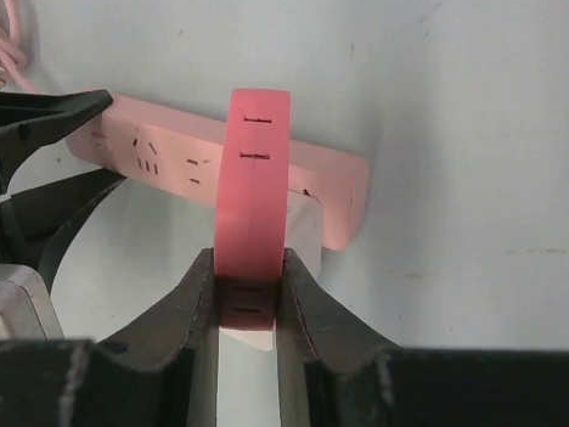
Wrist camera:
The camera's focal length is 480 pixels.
From this vantage point, how far off is point (469, 22)?
A. 119 mm B. 58 mm C. 243 mm D. 29 mm
Answer: C.
From this vantage point, how far off is point (5, 39)?
A. 666 mm B. 337 mm
Answer: B.
From this vantage point, how far off is point (366, 316)?
A. 258 mm B. 417 mm
Answer: A.
From this vantage point, how far off is point (406, 39)?
A. 126 mm B. 515 mm C. 255 mm
Answer: C.
From this vantage point, how far off is point (253, 117)?
A. 85 mm B. 59 mm C. 123 mm D. 179 mm
Answer: C.
